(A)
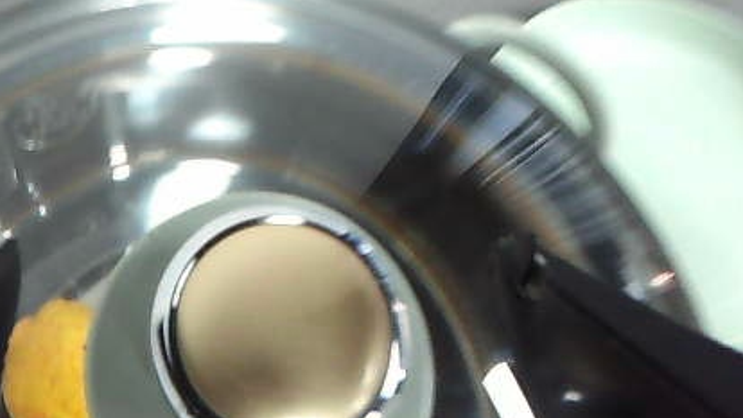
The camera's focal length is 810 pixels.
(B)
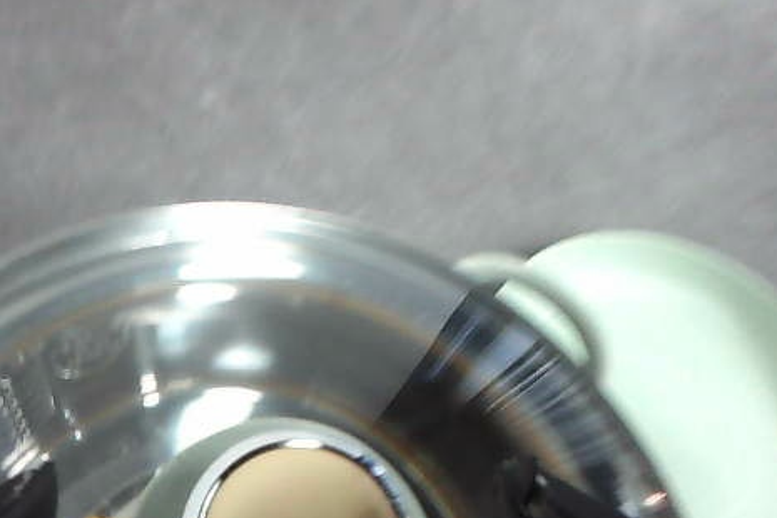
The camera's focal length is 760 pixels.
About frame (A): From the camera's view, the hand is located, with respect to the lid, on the right.
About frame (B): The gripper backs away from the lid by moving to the right.
